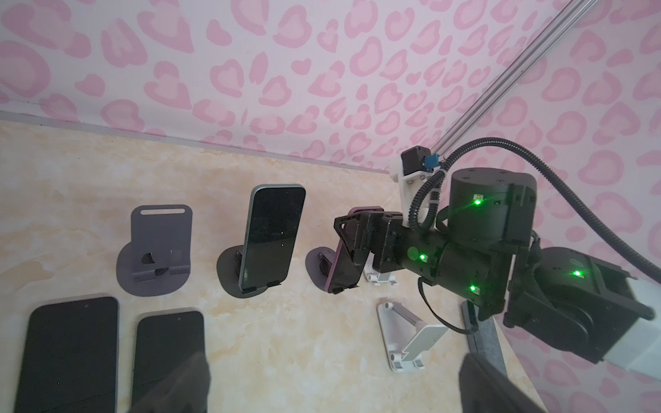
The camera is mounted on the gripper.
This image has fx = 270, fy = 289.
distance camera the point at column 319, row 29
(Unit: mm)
467 mm.

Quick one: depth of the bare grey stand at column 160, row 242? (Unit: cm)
30.6 cm.

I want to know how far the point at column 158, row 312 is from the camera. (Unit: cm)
32.9 cm.

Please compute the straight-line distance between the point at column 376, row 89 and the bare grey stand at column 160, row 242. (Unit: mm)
507 mm.

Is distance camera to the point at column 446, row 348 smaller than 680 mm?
Yep.

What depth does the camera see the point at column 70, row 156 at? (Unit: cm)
38.7 cm.

